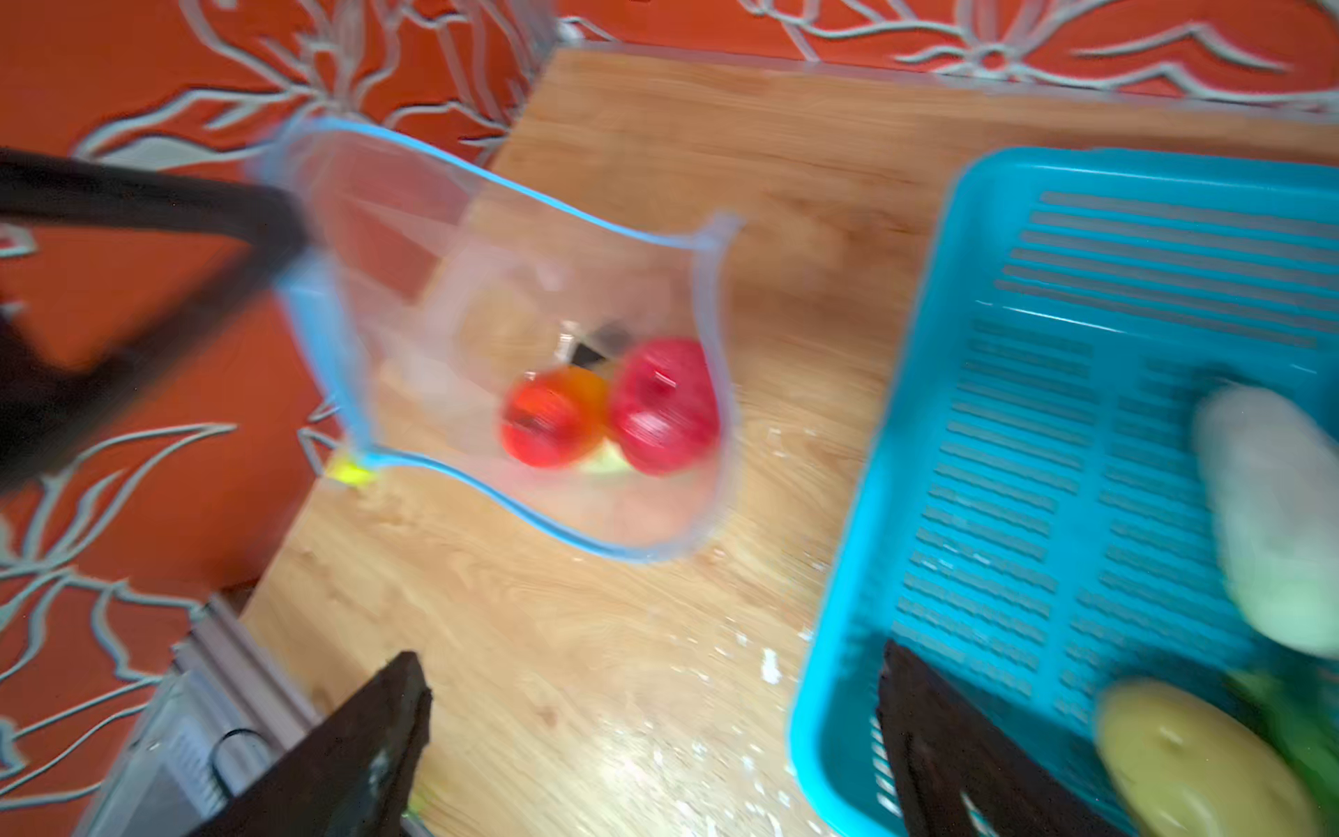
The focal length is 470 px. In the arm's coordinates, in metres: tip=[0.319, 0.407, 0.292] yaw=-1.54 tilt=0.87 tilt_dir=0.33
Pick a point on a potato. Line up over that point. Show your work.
Potato: pixel (1201, 780)
Where the gripper would land: (776, 611)
Gap right in the image ≈ 0.190 m
Gap up in the image ≈ -0.065 m
Image right, in the arm's axes = (cos(yaw), sin(yaw)) = (cos(-1.54), sin(-1.54)) = (0.031, -1.000)
Image up, in the arm's axes = (-sin(yaw), cos(yaw)) = (1.000, 0.031)
Move = gap right × image right + gap up × image up = 0.190 × (0.031, -1.000) + (-0.065) × (1.000, 0.031) = (-0.059, -0.192) m
New position = tip + move = (0.319, 0.407) + (-0.059, -0.192) = (0.260, 0.215) m
Distance to move = √((-0.059)² + (-0.192)²) = 0.201 m
Lined up already (within 0.02 m)? 0.201 ≥ 0.02, so no
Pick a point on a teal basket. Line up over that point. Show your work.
Teal basket: pixel (1127, 271)
Where the gripper would land: (776, 611)
Gap right in the image ≈ 0.237 m
Gap up in the image ≈ 0.186 m
Image right, in the arm's axes = (cos(yaw), sin(yaw)) = (cos(-1.54), sin(-1.54)) = (0.031, -1.000)
Image up, in the arm's axes = (-sin(yaw), cos(yaw)) = (1.000, 0.031)
Move = gap right × image right + gap up × image up = 0.237 × (0.031, -1.000) + 0.186 × (1.000, 0.031) = (0.193, -0.231) m
New position = tip + move = (0.319, 0.407) + (0.193, -0.231) = (0.512, 0.176) m
Distance to move = √(0.193² + (-0.231)²) = 0.301 m
Lined up already (within 0.02 m)? 0.301 ≥ 0.02, so no
